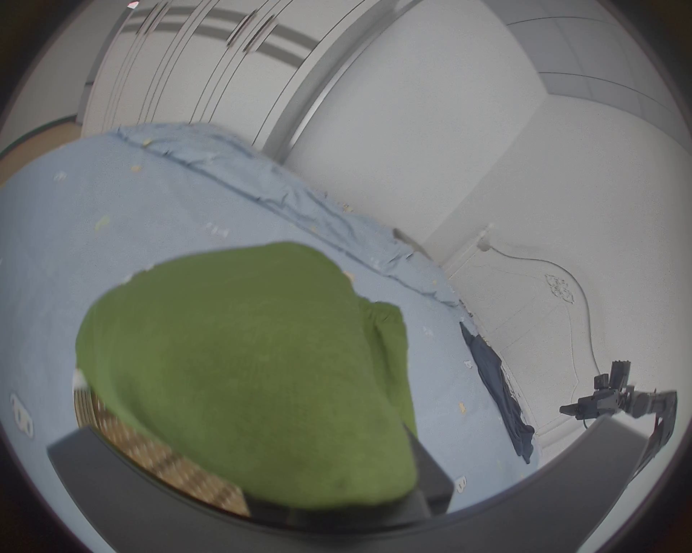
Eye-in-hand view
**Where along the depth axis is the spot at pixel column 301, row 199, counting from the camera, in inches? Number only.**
21.6

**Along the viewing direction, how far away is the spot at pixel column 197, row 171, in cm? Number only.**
38.6

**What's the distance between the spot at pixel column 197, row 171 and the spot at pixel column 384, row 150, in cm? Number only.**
135.7

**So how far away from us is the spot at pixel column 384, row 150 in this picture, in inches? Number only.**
50.8

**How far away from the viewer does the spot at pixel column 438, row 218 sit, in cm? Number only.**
171.4

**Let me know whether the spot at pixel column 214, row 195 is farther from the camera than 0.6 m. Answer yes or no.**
No

